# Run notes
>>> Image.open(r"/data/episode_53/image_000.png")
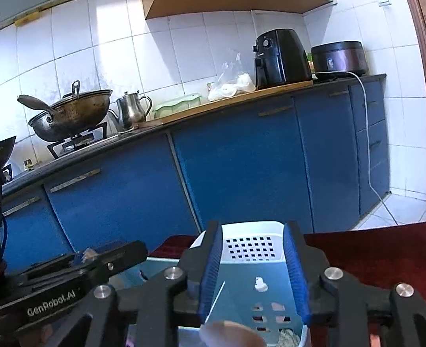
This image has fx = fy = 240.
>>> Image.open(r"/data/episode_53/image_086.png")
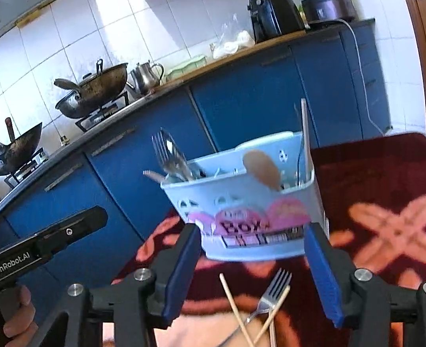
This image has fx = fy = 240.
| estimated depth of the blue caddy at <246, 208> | 0.277 meters |
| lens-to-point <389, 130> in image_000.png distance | 1.198 meters |
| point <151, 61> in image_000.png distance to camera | 1.068 meters |
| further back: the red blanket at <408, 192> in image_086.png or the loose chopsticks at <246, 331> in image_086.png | the red blanket |
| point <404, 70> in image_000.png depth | 0.959 meters |
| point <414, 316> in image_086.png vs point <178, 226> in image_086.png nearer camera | point <414, 316> in image_086.png |
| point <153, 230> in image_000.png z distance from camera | 0.691 meters |
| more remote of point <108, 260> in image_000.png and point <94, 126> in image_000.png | point <94, 126> in image_000.png |
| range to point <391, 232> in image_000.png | 0.313 meters |
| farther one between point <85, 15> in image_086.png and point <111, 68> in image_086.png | point <85, 15> in image_086.png |
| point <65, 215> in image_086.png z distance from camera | 0.664 meters |
